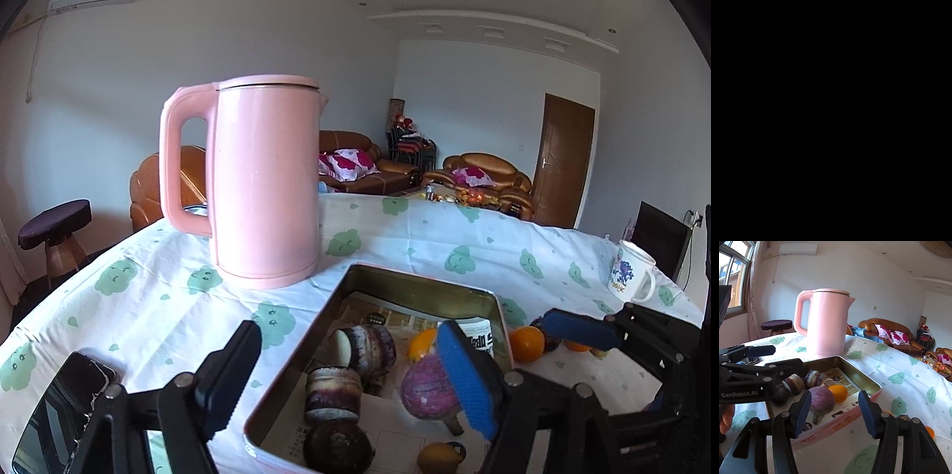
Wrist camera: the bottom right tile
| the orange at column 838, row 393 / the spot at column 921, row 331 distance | 14.0 ft |
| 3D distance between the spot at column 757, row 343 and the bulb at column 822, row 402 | 1.2 ft |
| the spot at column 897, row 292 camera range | 8.3 ft |
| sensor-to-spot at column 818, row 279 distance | 6.4 ft |
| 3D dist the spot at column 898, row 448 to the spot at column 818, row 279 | 8.7 ft |
